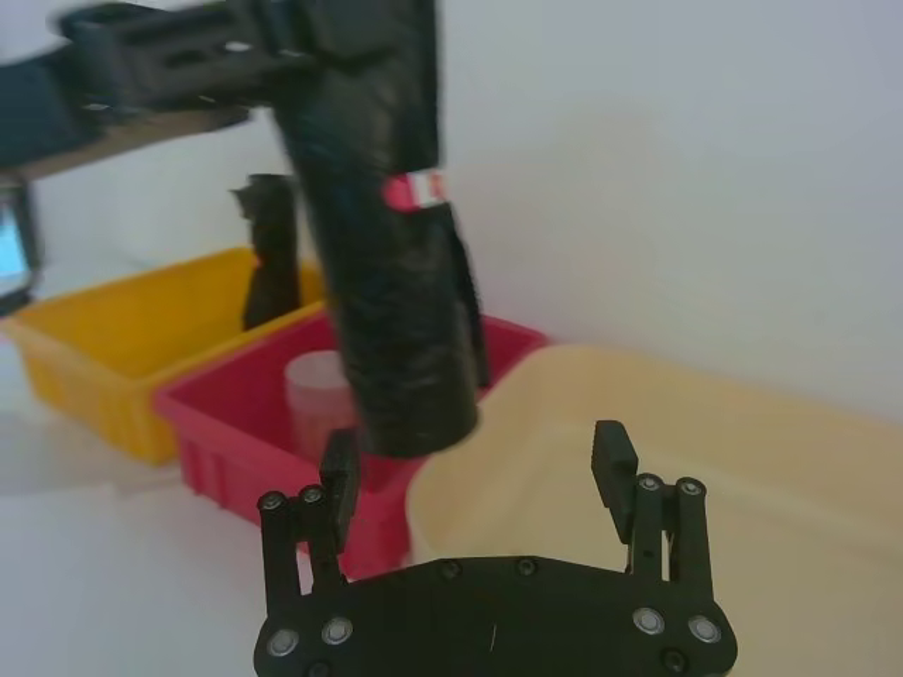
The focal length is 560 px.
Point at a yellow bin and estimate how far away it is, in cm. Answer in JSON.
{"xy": [102, 346], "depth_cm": 48.3}
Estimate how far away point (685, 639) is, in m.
0.100
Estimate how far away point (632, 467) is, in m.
0.159
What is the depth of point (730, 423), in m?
0.402
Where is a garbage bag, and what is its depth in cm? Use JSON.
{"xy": [356, 119], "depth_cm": 15.9}
